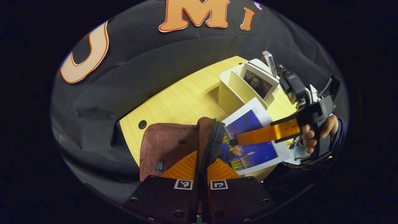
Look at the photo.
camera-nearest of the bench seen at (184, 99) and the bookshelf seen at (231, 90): bookshelf
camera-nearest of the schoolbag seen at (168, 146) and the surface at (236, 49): schoolbag seen at (168, 146)
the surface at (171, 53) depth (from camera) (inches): 14
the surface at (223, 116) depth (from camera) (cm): 47
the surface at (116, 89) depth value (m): 0.32
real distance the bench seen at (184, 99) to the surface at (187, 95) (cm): 4
